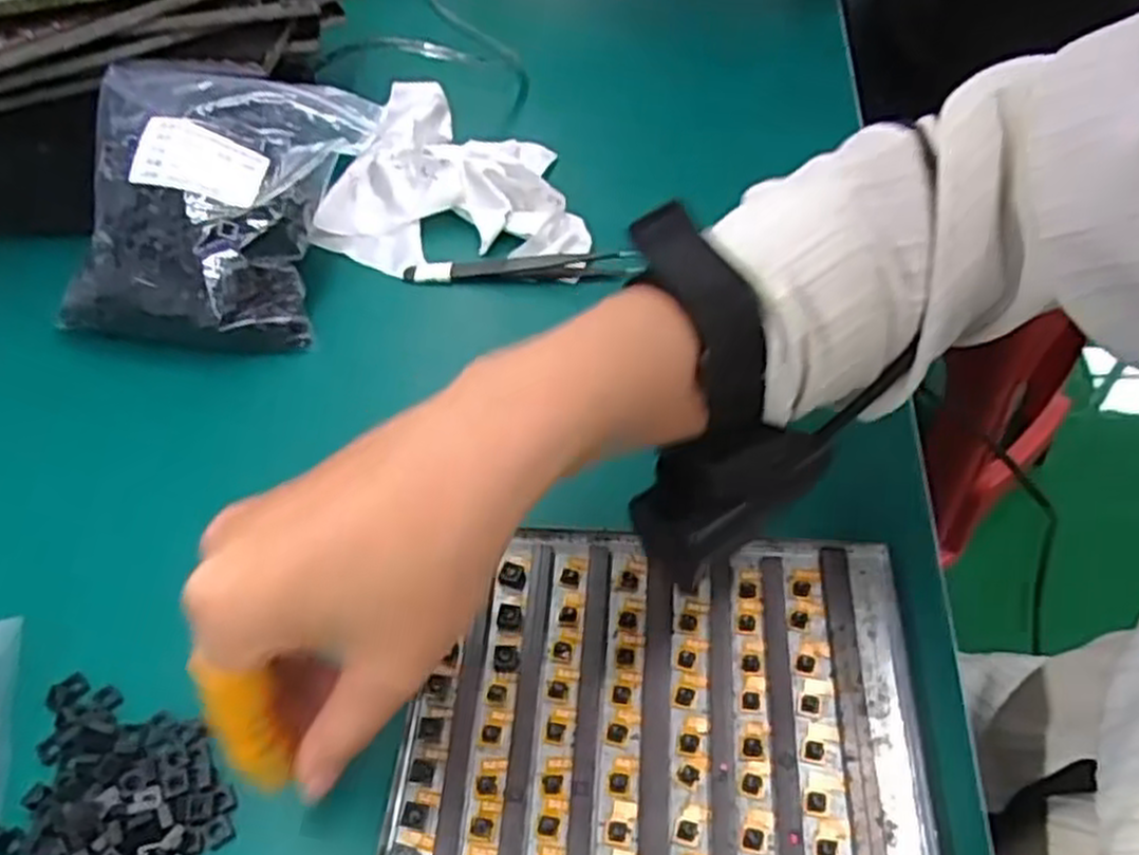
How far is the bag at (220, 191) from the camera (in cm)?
44.5
